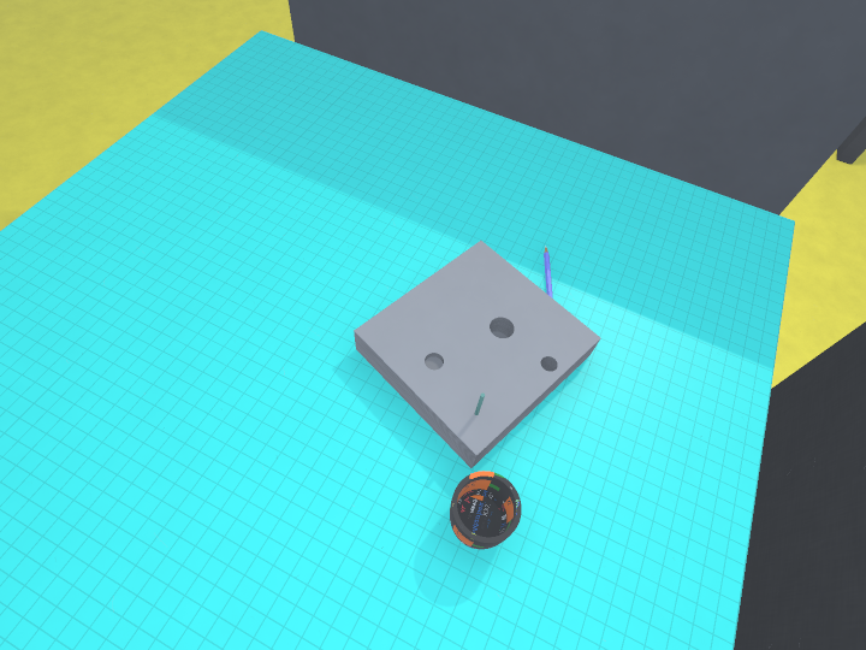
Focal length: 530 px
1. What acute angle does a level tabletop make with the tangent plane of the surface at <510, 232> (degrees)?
0 degrees.
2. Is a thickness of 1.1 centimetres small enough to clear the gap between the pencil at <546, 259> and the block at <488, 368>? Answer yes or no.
No.
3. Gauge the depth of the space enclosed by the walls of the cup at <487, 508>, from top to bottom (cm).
5.2 centimetres.
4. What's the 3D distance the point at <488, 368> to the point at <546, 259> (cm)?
20.0 centimetres.
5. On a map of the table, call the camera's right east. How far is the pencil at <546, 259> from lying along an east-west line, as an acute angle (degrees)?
87 degrees.
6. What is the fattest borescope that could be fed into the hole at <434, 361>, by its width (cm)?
2.0 centimetres.
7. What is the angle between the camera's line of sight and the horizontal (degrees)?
58 degrees.
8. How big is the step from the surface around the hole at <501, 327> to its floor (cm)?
3.0 centimetres.
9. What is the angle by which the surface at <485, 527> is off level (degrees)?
0 degrees.
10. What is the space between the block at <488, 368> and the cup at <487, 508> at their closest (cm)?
1.9 centimetres.
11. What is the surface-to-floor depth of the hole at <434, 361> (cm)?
0.8 centimetres.
